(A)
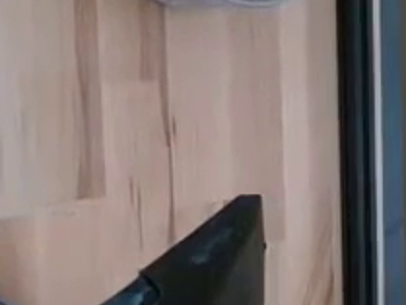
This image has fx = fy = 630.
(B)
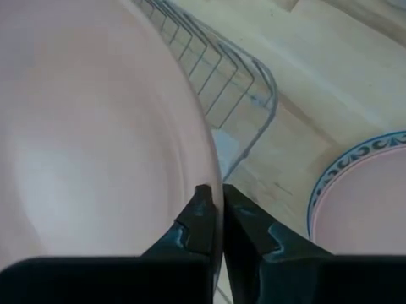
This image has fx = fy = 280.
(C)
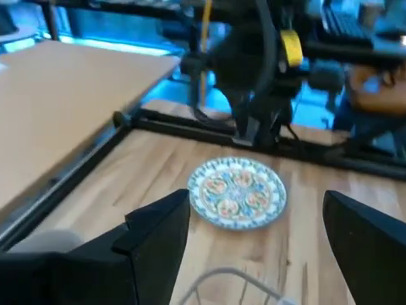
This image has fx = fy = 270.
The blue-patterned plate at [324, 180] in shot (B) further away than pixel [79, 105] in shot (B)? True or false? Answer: true
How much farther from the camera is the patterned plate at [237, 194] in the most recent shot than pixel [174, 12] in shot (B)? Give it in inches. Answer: 6.6 inches
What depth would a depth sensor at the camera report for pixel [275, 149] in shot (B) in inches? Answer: approximately 14.2 inches
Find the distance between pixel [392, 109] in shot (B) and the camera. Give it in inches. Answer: approximately 11.7 inches
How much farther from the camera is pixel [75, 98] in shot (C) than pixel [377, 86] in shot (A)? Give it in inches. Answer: 18.1 inches
